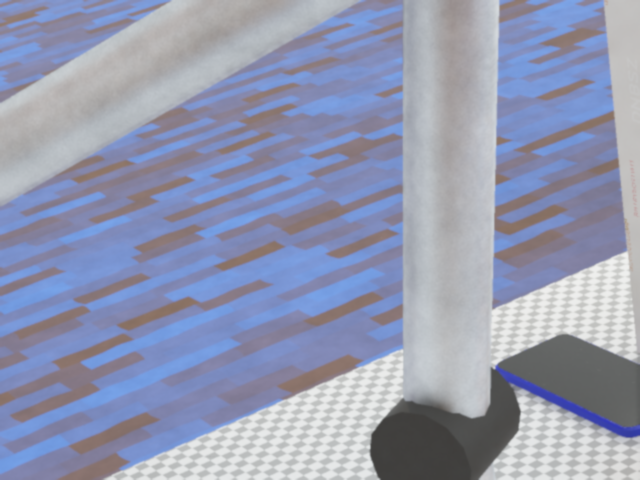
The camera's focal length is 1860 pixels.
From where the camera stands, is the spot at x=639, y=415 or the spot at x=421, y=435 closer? The spot at x=421, y=435.
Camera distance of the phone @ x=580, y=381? About 4.3 ft.
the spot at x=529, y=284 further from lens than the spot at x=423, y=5 Yep.
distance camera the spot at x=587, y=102 About 13.2 ft.
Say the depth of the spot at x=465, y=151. About 3.2 ft.
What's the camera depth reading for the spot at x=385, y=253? About 11.2 ft.
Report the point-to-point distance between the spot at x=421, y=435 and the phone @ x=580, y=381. About 1.0 ft.
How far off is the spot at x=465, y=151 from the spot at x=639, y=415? About 1.2 ft.
